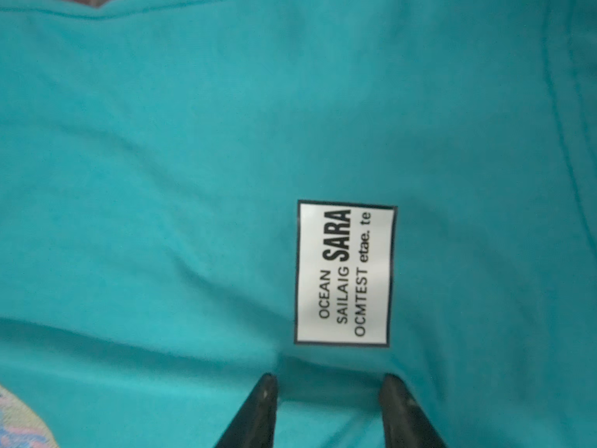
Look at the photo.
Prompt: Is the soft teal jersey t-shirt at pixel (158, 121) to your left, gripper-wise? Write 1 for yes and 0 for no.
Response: 1

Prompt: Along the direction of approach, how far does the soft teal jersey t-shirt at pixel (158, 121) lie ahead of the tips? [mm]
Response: 41 millimetres

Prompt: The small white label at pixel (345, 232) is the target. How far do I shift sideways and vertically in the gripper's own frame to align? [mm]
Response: 7 millimetres right; 46 millimetres up

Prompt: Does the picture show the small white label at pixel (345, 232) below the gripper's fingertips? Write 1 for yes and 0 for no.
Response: 0

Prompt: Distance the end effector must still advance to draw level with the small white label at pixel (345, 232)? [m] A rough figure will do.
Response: 0.02 metres

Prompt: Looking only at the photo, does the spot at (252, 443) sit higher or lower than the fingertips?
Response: lower

